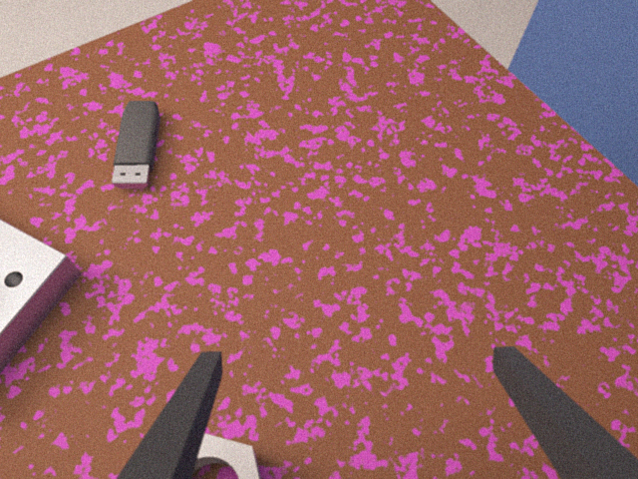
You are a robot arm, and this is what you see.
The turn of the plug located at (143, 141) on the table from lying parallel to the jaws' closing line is 89°.
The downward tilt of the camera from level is 62°.
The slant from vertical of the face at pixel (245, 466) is 90°.
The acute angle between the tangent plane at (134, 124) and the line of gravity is 90°.
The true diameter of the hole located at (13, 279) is 0.7 cm.
